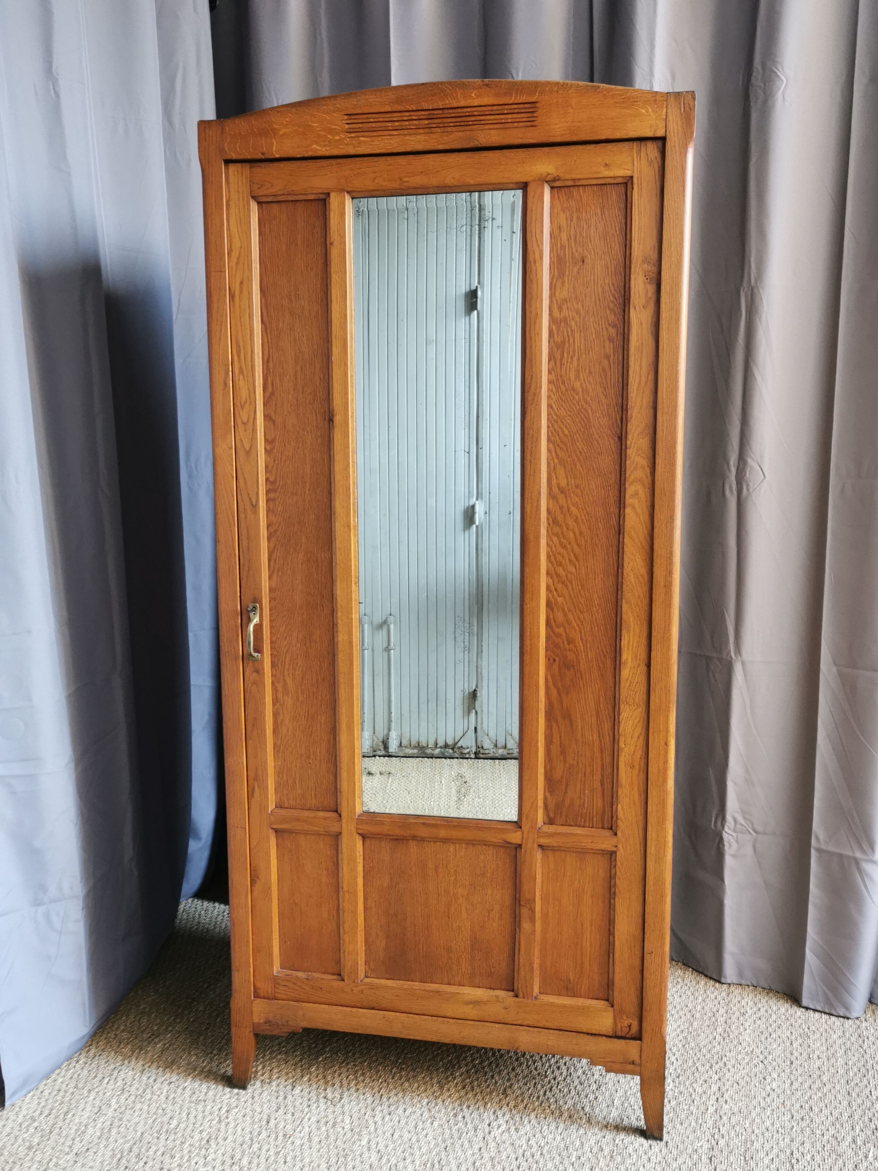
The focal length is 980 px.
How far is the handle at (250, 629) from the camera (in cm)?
190.8
